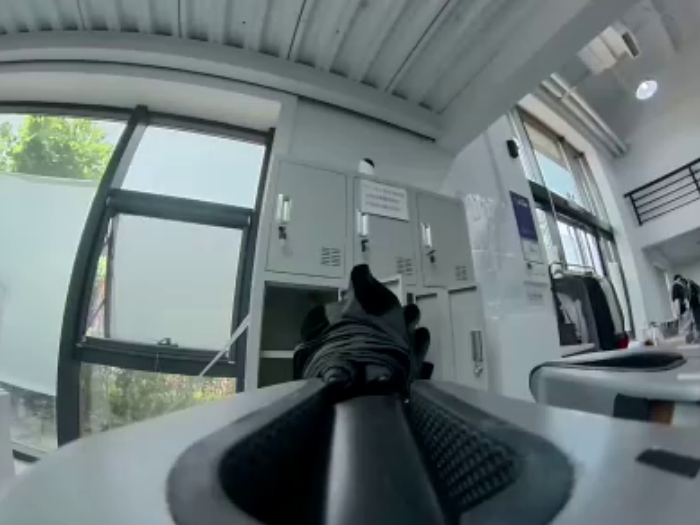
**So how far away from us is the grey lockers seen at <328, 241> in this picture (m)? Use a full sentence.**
The distance from the camera to the grey lockers seen at <328, 241> is 0.903m.

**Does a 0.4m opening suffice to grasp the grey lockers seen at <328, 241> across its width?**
yes

